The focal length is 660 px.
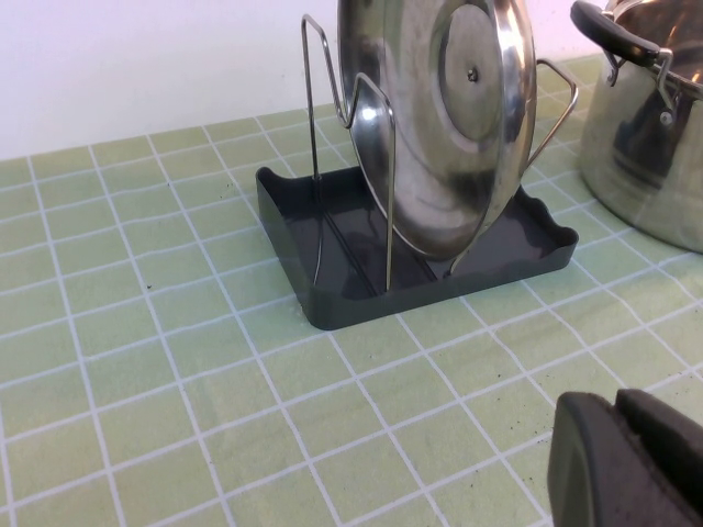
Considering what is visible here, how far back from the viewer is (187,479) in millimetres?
337

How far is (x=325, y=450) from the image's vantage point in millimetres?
353

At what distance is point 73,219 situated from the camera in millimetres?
481

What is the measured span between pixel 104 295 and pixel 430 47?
10.24 inches

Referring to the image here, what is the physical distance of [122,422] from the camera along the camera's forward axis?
0.360 m

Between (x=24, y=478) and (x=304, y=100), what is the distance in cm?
39.9

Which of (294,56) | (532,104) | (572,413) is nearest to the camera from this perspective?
(572,413)

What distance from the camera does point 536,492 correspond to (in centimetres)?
34.3

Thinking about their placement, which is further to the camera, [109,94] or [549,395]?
[109,94]

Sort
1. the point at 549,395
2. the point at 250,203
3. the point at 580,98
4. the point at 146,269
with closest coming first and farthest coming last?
the point at 549,395, the point at 146,269, the point at 250,203, the point at 580,98

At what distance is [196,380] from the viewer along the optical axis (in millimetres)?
382

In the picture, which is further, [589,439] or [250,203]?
[250,203]

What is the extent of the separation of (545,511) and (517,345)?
0.110 meters

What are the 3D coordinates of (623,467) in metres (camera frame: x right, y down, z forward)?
(0.035, 0.025, 0.085)

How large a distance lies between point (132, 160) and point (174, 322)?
184 mm

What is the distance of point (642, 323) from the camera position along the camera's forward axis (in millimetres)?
438

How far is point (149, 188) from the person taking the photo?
512mm

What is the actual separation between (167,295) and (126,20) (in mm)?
221

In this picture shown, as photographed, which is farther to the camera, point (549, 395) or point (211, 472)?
point (549, 395)

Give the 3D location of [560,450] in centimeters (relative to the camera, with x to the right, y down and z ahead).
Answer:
(3.5, 2.9, 10.9)

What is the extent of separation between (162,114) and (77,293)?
0.199 m

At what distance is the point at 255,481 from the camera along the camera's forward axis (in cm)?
33.8

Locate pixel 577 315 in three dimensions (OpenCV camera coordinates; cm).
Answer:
(15.2, 2.9, 44.0)
